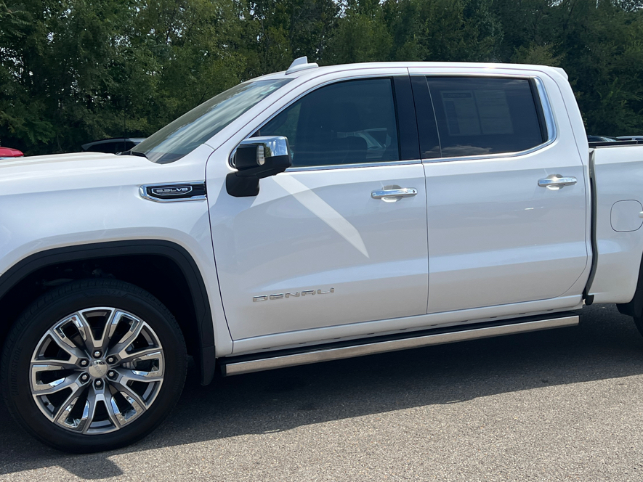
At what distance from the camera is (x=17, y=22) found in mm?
26927

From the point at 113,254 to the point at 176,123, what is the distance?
133 centimetres

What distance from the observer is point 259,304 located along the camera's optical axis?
4.46 meters

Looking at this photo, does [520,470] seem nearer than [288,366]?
Yes

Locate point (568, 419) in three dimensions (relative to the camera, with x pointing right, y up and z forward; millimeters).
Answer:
(1352, -977, 4454)

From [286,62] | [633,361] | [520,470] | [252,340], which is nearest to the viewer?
[520,470]

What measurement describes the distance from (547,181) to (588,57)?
55.5 meters

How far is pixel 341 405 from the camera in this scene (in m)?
4.90

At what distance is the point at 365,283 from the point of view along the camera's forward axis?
4.60m

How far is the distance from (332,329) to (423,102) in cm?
144

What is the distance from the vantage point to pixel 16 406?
4135 mm

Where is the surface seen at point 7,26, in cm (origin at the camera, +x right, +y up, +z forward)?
(-979, 674, 2686)

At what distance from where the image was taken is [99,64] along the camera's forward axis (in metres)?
29.8

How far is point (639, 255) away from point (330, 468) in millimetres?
2569

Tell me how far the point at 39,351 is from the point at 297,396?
160 centimetres

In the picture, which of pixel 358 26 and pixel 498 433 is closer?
pixel 498 433

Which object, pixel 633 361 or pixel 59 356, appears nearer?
pixel 59 356

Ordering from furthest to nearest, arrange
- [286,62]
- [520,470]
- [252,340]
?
[286,62] → [252,340] → [520,470]

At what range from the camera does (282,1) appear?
47742 millimetres

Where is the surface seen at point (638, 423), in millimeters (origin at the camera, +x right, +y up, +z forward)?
(1697, -980, 4331)

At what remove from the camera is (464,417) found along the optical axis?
4563 millimetres

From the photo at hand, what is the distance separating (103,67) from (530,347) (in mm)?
26690

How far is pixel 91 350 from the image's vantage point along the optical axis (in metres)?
4.24
